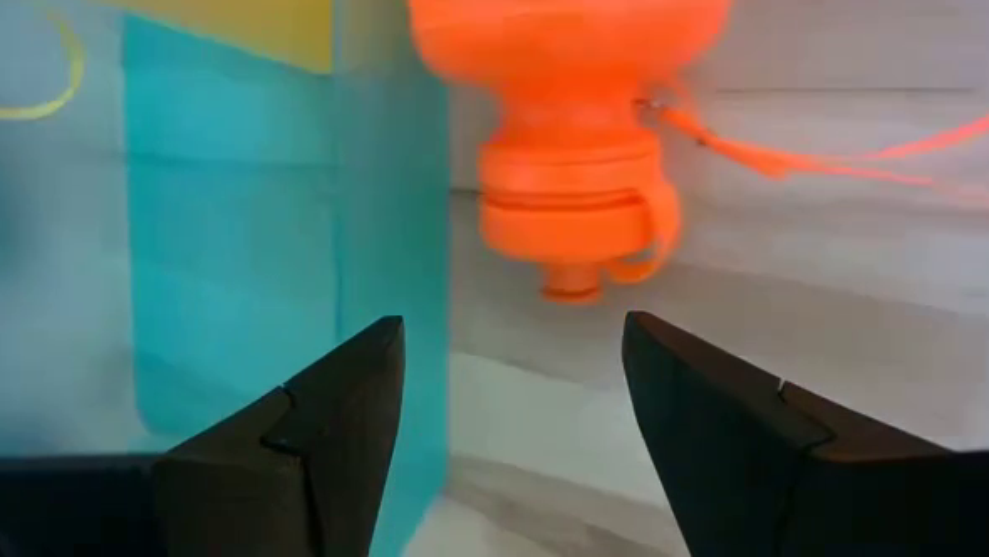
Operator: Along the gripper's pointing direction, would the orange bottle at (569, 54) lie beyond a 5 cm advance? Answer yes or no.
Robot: No
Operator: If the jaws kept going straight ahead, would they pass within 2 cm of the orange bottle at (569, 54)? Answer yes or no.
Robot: No
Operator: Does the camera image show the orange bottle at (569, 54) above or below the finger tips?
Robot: Above
